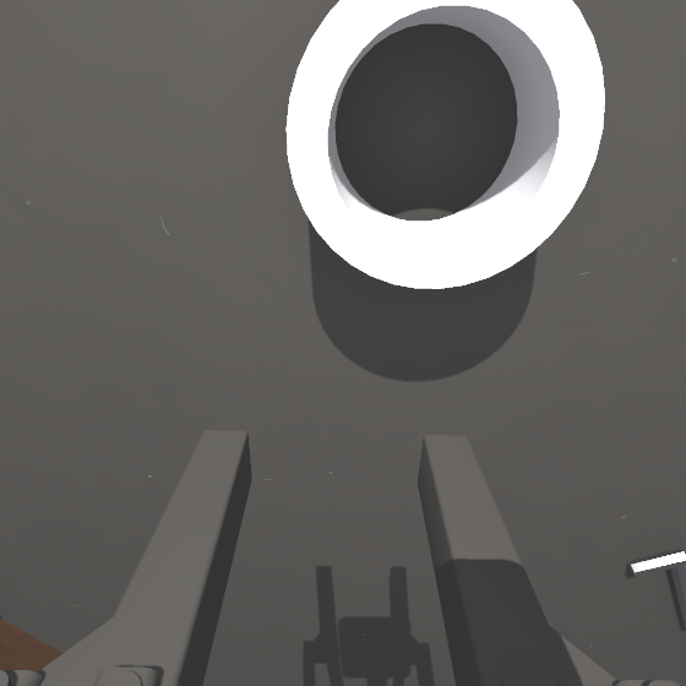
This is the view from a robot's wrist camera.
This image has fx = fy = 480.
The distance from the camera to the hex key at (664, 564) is 12 in.
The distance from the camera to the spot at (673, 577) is 13 in.
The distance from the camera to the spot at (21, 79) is 8 in.
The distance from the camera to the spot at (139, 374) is 10 in.
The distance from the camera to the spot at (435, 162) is 8 in.
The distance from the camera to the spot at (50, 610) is 15 in.
